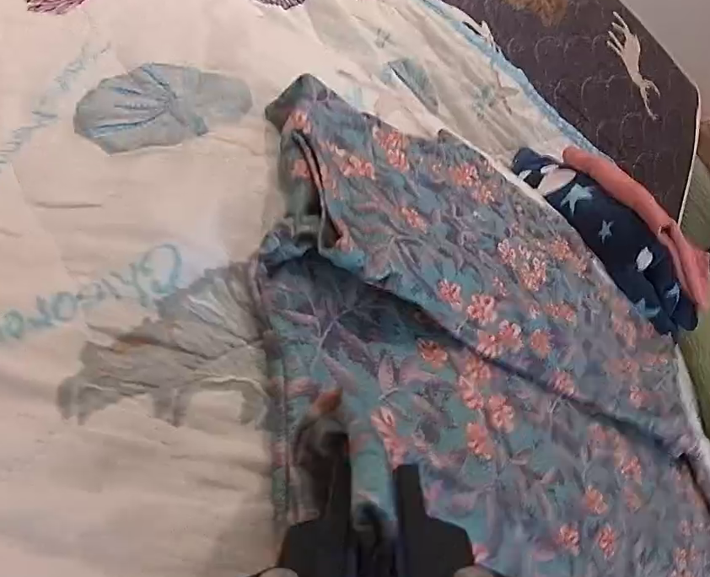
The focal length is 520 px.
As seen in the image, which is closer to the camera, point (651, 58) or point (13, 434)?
point (13, 434)

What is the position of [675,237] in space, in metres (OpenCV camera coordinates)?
(0.369, -0.070, 0.518)

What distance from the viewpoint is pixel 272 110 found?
0.296 meters

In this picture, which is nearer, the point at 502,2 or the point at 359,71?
the point at 359,71

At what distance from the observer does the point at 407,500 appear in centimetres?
9.8

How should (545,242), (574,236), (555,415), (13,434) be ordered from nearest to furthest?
(13,434), (555,415), (545,242), (574,236)

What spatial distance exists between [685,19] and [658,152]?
1.534ft

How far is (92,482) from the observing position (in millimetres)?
125

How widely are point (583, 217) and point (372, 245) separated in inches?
19.11

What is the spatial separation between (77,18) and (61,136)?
170mm

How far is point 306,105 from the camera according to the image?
0.905ft

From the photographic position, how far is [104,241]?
0.615 feet

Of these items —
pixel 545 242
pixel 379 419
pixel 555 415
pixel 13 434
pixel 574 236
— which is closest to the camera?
pixel 13 434

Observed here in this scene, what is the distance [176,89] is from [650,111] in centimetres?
124.7

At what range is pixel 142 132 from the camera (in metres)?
0.252

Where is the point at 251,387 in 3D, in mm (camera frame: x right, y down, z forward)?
(-35, 32, 168)

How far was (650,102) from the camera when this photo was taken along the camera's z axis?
112.8 centimetres

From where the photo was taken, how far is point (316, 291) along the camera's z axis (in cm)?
20.5

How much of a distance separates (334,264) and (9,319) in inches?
5.15

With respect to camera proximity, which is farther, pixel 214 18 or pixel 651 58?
pixel 651 58

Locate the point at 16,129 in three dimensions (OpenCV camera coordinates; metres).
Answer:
(-0.187, -0.094, 0.234)

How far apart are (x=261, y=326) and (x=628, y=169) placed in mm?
1171

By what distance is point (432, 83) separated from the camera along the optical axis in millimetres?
738
